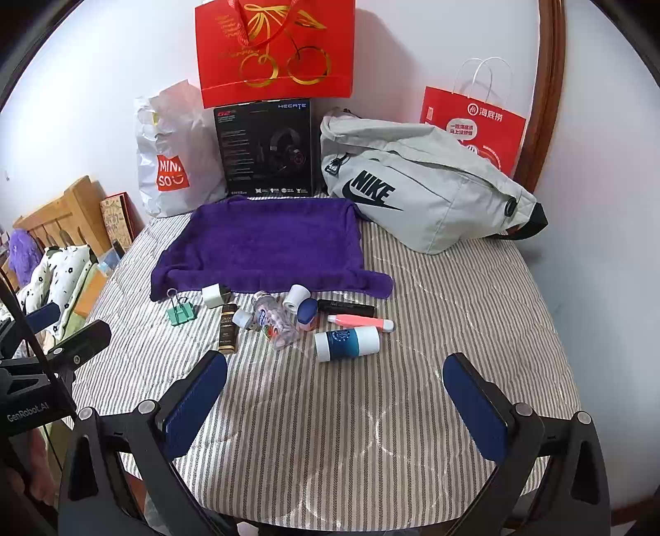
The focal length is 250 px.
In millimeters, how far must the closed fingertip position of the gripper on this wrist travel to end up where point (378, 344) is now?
174

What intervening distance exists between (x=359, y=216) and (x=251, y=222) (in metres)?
0.219

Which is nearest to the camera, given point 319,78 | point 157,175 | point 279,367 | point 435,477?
point 435,477

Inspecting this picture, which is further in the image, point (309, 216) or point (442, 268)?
point (309, 216)

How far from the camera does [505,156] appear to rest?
430mm

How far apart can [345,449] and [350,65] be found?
57.4 centimetres

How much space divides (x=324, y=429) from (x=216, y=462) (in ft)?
0.432

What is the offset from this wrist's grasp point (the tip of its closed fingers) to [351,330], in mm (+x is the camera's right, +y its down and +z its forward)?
(18, 22, 168)

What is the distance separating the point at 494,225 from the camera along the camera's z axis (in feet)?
1.186

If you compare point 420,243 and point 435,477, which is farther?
point 420,243

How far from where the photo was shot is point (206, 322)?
336mm

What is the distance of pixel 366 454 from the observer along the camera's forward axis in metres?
0.226

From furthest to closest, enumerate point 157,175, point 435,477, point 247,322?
point 157,175
point 247,322
point 435,477

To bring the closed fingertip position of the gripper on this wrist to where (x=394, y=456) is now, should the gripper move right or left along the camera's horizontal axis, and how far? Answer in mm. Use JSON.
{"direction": "right", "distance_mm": 62}

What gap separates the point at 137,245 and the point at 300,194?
41.6 centimetres

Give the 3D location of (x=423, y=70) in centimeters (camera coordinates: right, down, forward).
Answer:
(19.4, -46.7, 39.3)

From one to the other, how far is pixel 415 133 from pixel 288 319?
0.373 meters

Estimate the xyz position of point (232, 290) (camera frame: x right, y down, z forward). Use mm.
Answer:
(-159, 15, 370)

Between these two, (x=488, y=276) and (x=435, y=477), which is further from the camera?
(x=488, y=276)

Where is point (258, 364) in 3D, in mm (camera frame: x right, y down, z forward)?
(-96, 104, 295)

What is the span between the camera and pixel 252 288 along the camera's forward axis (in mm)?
366

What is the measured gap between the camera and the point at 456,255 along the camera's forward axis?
0.441 metres

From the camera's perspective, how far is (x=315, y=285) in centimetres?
36.6

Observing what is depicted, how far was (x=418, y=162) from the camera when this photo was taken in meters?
0.377

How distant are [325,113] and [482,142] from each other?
34.1 cm

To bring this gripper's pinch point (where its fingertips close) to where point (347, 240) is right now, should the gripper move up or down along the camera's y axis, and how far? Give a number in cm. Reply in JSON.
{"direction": "up", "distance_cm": 10.5}

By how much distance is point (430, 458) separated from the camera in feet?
0.712
